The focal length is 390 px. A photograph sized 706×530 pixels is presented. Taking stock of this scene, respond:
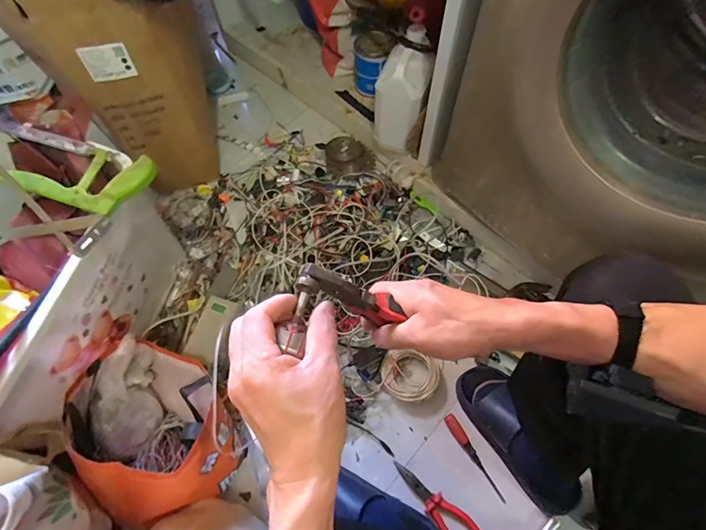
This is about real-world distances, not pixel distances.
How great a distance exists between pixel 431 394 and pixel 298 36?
110.8cm

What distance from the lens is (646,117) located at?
54.2 cm

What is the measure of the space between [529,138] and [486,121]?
0.278ft

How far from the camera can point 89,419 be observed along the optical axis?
67.8 cm

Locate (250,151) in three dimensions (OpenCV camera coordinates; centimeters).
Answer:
(-28.1, -31.2, 105.6)

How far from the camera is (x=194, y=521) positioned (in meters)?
0.632

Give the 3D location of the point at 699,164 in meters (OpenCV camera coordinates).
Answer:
(0.477, -0.139, 0.531)

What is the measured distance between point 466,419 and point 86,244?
28.19 inches

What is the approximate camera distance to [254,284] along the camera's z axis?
86.6cm

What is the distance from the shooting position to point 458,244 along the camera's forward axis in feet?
2.991

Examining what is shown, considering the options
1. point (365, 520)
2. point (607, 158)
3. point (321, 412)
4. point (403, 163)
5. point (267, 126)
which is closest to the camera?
point (321, 412)

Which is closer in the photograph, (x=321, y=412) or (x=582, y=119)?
(x=321, y=412)

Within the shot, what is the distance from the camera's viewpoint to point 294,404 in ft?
0.838

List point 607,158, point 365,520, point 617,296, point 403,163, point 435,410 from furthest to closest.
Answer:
point 403,163, point 435,410, point 365,520, point 607,158, point 617,296

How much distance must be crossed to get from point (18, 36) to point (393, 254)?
2.639 ft

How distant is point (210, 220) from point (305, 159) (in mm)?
294

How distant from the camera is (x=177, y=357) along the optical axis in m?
0.737

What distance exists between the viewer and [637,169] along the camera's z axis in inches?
21.26

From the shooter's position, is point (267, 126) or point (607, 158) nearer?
point (607, 158)

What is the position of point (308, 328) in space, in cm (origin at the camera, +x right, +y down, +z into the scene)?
(-3.5, 5.0, 30.3)

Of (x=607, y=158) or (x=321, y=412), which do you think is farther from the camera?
(x=607, y=158)

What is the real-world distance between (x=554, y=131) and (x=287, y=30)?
976 millimetres

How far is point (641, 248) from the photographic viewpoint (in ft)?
1.916
